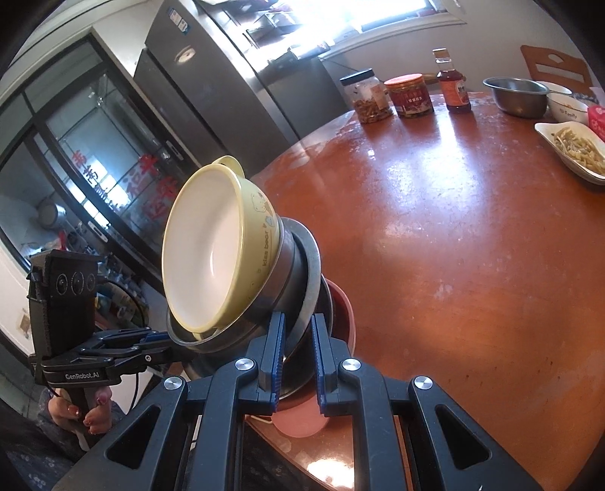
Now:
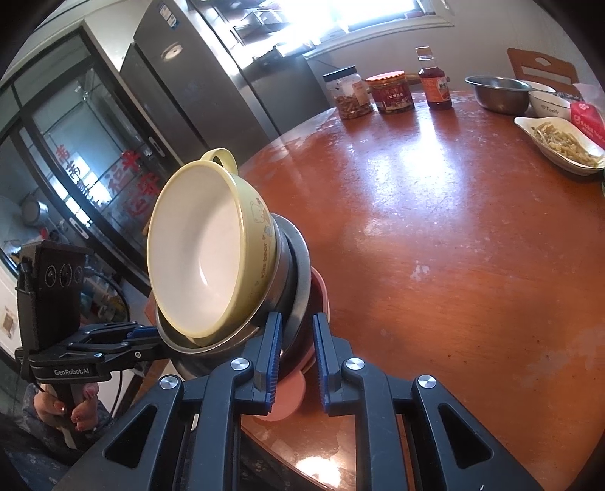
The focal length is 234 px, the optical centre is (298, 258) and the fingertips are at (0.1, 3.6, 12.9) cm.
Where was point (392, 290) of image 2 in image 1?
[415, 310]
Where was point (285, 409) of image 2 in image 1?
[309, 424]
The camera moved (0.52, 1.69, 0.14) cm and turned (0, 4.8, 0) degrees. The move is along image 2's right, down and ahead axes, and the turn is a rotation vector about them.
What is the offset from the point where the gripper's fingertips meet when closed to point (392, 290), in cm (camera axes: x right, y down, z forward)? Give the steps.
Match in image 1: (415, 310)
Lens distortion: too large to triangulate
Depth ≈ 18.1 cm
Right of the camera ≈ 7.8 cm
Down from the camera ≈ 2.7 cm
From the fingertips = (right, down, depth) - fingertips = (7.8, 2.7, 18.1) - (0.1, 3.6, 12.9) = (7.7, -0.9, 5.2) cm
Between the fingers? no
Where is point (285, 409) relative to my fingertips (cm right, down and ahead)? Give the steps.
Match in image 1: (309, 424)
Lens distortion: too large to triangulate
Depth ≈ 12.2 cm
Right of the camera ≈ -0.8 cm
Down from the camera ≈ 9.3 cm
From the fingertips = (right, down, depth) - fingertips = (-0.8, 9.3, 12.2) - (0.1, 3.6, 12.9) = (-0.9, 5.7, -0.7) cm
Between the fingers? no
